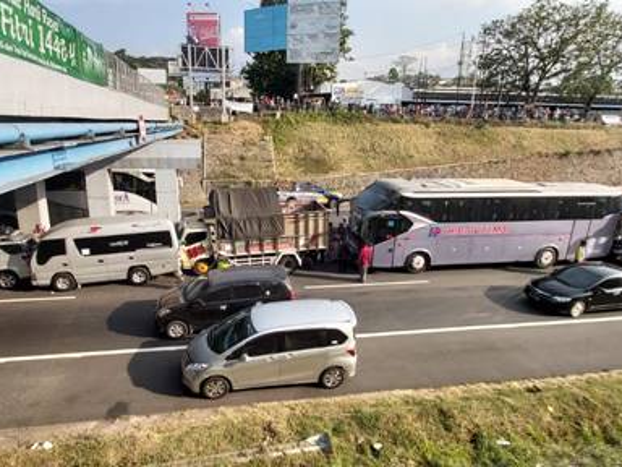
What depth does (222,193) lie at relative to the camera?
1577 centimetres

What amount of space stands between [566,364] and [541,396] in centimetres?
224

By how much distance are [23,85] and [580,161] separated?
46.5 m

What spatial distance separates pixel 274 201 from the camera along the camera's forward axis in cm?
1589

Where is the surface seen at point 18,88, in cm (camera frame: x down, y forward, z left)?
(-323, 961, 653)

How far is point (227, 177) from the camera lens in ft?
113

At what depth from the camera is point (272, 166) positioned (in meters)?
36.0

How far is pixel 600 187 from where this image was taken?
18.2 m

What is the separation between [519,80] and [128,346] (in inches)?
2266

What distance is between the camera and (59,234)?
1381 cm

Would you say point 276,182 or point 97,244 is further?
point 276,182

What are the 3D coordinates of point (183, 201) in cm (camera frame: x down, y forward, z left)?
(-228, 3194, 927)

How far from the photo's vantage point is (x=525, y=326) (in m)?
13.0

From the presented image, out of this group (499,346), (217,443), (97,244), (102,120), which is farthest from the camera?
(102,120)

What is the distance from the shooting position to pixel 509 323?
517 inches

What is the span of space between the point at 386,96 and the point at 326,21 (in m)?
25.8

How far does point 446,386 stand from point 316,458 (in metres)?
3.75

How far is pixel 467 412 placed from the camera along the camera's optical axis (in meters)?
8.63

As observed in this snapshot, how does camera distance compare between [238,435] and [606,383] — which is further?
[606,383]

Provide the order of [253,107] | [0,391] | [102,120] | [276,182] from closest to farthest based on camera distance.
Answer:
[0,391]
[102,120]
[276,182]
[253,107]

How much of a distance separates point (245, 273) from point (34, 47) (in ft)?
24.7

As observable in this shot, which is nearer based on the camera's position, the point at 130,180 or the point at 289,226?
the point at 289,226

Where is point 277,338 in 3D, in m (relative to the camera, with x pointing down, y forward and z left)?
(2.08, 8.89, 0.68)
